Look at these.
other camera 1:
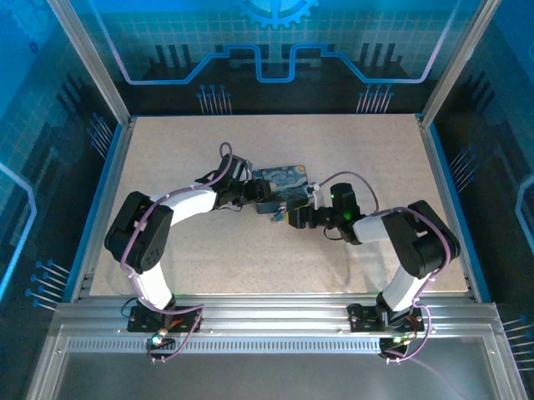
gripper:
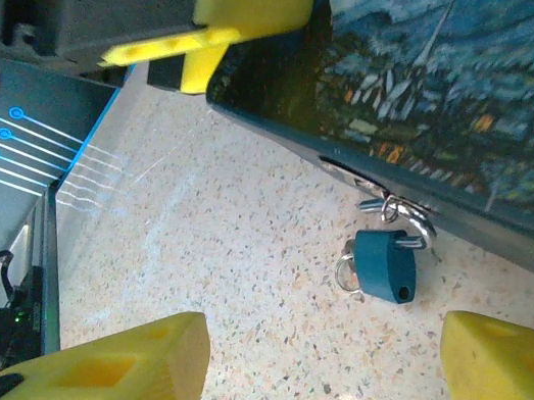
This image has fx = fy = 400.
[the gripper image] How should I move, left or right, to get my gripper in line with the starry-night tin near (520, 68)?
Right
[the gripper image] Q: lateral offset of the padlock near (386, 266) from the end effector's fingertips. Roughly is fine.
Right by 21mm
